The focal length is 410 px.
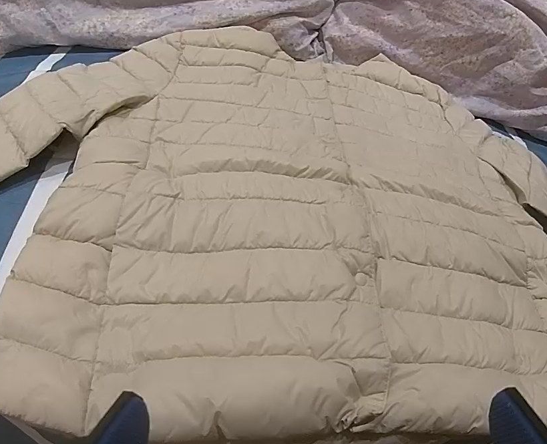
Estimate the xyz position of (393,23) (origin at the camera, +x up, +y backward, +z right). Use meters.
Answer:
(0.326, -0.587, 0.181)

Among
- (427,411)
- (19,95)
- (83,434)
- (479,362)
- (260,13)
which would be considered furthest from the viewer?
(260,13)

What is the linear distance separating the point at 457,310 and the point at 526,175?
12.02 inches

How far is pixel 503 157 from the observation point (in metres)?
0.511

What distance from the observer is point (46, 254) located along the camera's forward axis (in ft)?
0.924

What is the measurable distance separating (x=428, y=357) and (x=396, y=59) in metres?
0.509

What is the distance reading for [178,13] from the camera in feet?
1.866

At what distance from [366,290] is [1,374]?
0.272m

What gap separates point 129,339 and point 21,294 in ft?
0.299

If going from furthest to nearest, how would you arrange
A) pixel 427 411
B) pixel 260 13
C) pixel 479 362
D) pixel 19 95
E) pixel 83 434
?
1. pixel 260 13
2. pixel 19 95
3. pixel 479 362
4. pixel 427 411
5. pixel 83 434

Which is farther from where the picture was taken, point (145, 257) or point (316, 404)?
point (145, 257)

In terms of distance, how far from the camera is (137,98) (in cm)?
43.9

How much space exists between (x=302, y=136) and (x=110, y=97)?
219 millimetres

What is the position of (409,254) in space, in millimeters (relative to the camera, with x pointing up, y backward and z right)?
(-26, -332, 115)

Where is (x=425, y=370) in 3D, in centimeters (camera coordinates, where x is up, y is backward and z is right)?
(-10.3, -25.9, 10.6)

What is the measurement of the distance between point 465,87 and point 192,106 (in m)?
0.460

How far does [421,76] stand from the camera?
0.622 meters

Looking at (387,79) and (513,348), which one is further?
(387,79)

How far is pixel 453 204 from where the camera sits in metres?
0.397

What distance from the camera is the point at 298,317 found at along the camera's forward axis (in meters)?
0.274

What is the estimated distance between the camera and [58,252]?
0.284 metres

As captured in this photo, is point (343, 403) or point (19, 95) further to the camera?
point (19, 95)

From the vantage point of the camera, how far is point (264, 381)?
230 millimetres
